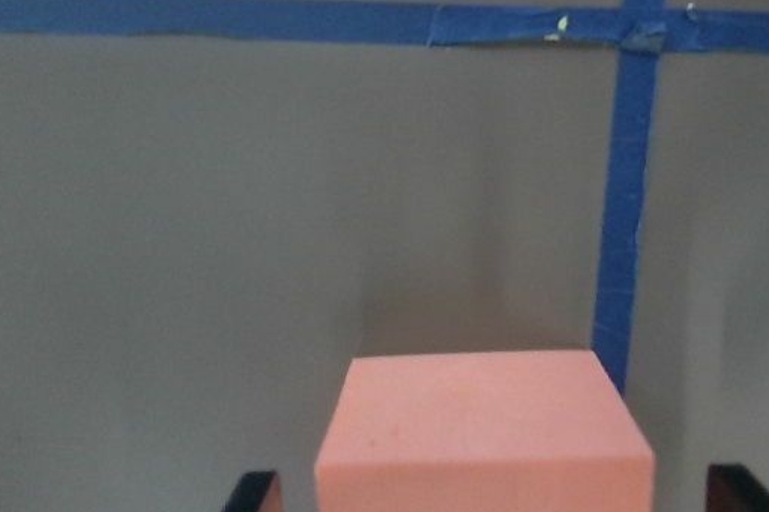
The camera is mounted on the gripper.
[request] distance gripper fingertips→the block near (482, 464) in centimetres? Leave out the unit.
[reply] 4.4
